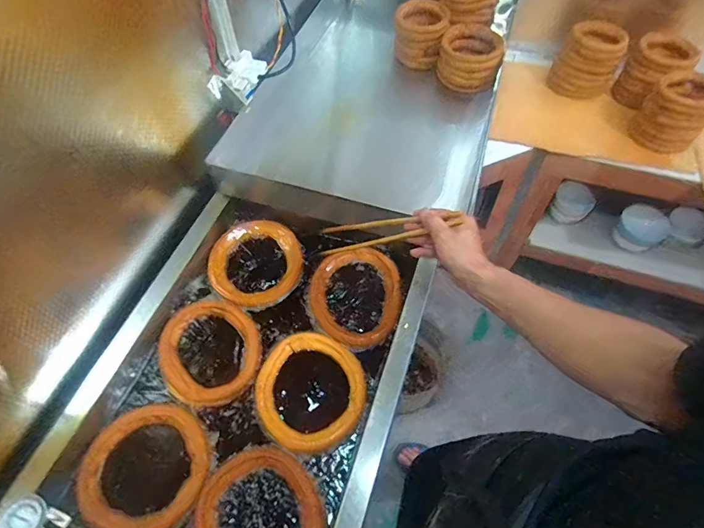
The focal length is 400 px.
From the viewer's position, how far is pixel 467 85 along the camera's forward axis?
3.965 feet

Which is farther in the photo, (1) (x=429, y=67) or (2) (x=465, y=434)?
(2) (x=465, y=434)

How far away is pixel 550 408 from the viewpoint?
151.0 centimetres

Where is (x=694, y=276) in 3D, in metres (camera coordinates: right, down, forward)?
(1.248, 0.048, 1.496)

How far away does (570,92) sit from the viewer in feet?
4.485

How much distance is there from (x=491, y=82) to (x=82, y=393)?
128.2cm

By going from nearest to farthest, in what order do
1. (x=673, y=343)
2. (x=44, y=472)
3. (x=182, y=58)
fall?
1. (x=673, y=343)
2. (x=44, y=472)
3. (x=182, y=58)

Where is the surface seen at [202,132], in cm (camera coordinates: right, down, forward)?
(-36.7, -32.4, 99.3)

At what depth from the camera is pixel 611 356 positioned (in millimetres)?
446

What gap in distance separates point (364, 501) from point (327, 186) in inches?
61.49

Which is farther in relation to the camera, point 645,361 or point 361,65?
point 361,65

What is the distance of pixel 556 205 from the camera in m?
1.540

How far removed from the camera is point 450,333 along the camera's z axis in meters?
1.565

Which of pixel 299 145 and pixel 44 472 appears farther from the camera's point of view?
pixel 299 145

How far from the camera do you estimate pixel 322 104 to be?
1.757 meters

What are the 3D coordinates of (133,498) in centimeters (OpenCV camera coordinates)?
(-39.2, 42.0, 71.5)

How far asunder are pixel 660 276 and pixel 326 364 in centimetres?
135.7

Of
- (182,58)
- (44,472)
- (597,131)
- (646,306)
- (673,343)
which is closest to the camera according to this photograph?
(673,343)

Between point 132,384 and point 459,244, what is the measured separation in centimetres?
71.5

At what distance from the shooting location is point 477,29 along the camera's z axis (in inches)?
49.03

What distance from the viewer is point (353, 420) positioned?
803mm

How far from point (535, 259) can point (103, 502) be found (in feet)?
5.085

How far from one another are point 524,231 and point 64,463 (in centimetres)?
150.4
